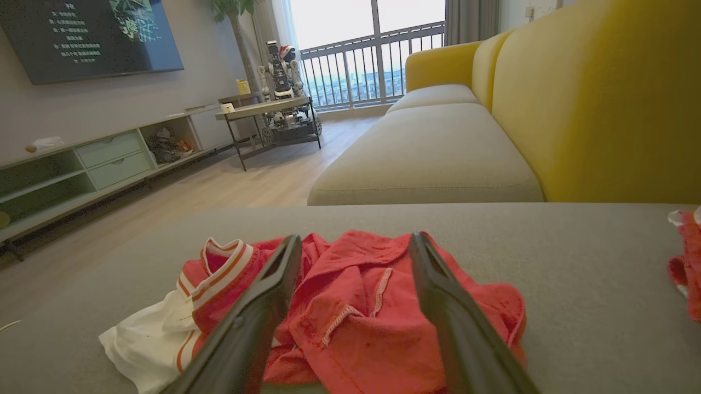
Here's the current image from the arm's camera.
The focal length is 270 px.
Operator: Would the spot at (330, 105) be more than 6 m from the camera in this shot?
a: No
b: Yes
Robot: a: No
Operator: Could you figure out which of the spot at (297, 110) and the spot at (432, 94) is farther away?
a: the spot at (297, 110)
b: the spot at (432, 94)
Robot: a: the spot at (297, 110)
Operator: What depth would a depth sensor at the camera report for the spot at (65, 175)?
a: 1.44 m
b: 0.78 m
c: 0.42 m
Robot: a: 1.44 m
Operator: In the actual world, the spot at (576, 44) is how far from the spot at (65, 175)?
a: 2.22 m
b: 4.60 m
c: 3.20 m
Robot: a: 2.22 m
